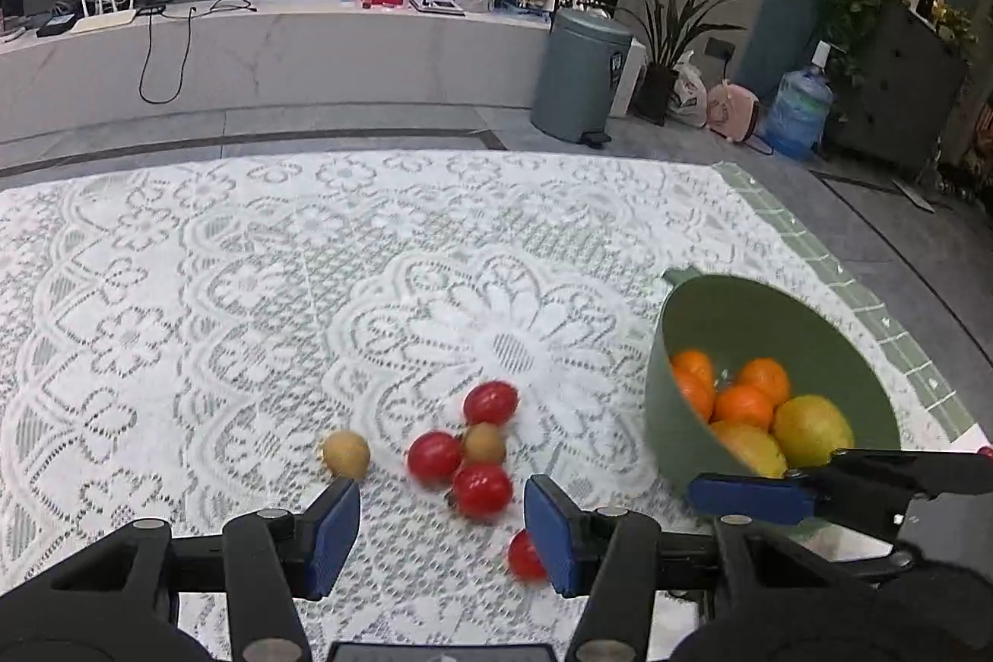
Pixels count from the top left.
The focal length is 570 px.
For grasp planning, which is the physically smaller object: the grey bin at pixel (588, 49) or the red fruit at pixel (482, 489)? The red fruit
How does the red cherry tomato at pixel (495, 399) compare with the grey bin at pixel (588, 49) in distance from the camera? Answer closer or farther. Closer
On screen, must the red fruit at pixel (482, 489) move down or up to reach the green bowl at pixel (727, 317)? Up
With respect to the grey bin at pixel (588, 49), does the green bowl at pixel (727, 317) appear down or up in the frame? Down
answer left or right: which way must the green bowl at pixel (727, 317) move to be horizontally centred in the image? Left
